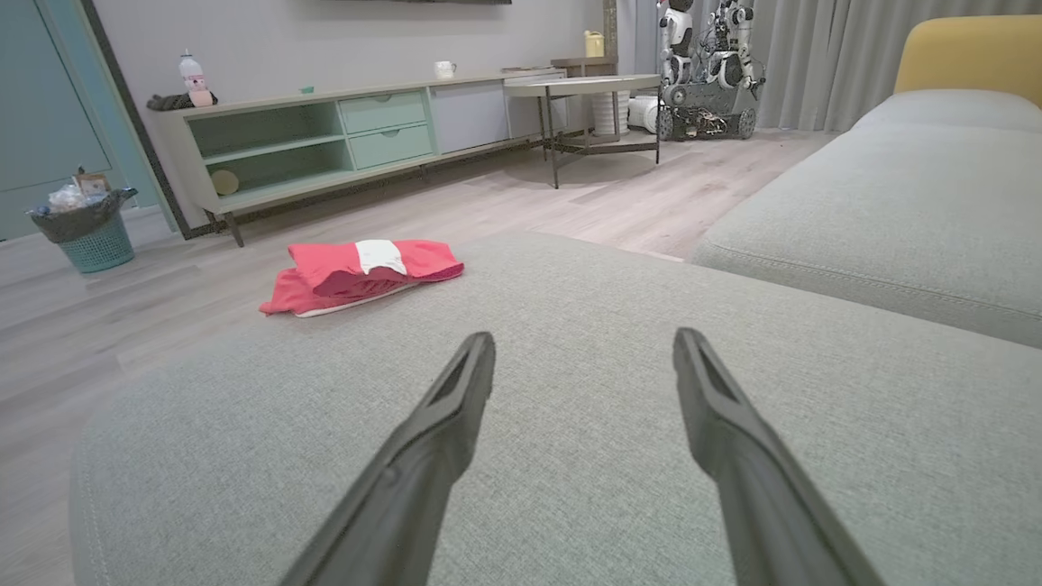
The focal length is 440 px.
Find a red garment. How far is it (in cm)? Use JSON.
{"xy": [346, 274], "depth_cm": 38.5}
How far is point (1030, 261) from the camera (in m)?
0.441
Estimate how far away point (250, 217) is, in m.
2.033
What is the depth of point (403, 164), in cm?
211.6
